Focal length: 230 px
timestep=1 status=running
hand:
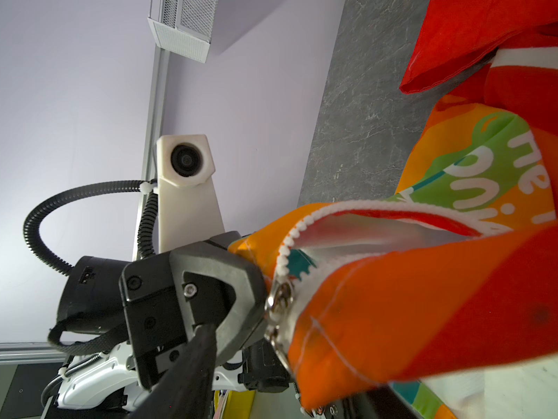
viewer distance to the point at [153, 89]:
19.7 inches
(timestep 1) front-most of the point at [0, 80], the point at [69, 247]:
the point at [0, 80]
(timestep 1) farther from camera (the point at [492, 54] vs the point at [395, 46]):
the point at [395, 46]
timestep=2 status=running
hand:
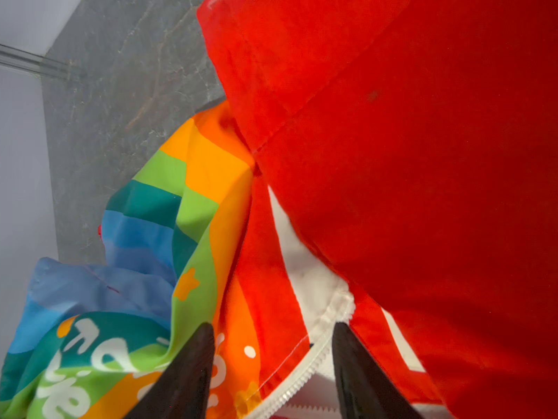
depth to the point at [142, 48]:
9.6 inches
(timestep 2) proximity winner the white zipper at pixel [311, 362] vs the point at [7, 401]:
the white zipper at pixel [311, 362]
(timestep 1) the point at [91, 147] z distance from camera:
20.3 inches
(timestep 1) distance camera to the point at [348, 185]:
17.3 inches
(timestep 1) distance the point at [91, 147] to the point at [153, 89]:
7.5 inches
